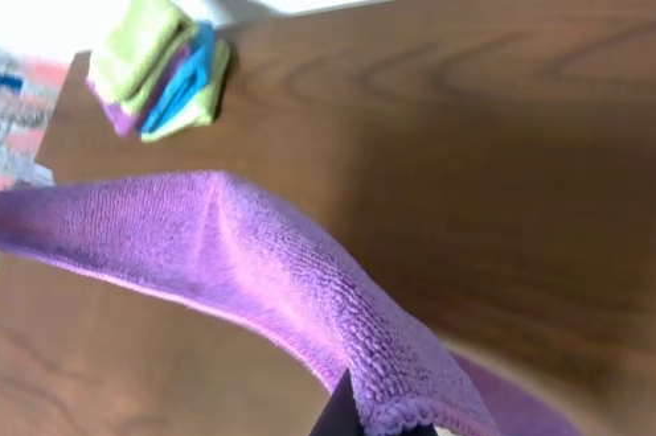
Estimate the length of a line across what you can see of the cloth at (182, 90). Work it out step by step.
Actual size: about 14.1 cm
Edges: (164, 123), (213, 34)
Size in pixels = sqrt((213 - 164)^2 + (123 - 34)^2) = 102 px
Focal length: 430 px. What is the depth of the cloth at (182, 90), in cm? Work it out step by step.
Depth = focal length * actual size / size in pixels = 430 * 14.1 / 102 = 59.4 cm
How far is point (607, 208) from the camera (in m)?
0.330
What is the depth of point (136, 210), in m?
0.220
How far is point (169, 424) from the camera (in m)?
0.493
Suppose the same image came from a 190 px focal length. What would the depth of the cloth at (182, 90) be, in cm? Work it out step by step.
Depth = focal length * actual size / size in pixels = 190 * 14.1 / 102 = 26.3 cm
